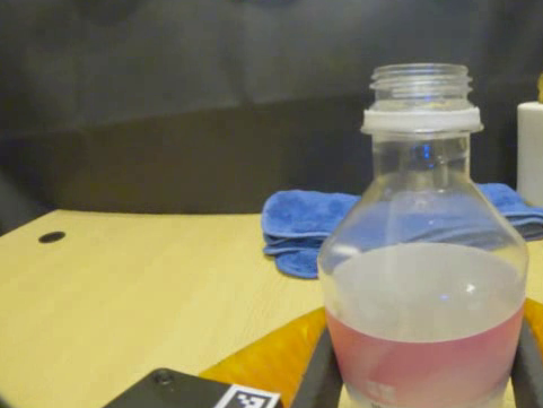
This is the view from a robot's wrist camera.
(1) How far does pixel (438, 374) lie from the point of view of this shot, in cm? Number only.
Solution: 8.4
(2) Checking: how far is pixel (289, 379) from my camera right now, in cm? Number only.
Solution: 9.5
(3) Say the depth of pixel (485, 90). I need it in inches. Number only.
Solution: 16.7
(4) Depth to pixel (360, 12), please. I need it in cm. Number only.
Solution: 43.7
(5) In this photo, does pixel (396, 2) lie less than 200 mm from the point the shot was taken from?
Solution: no
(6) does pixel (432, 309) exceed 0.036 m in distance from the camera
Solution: yes
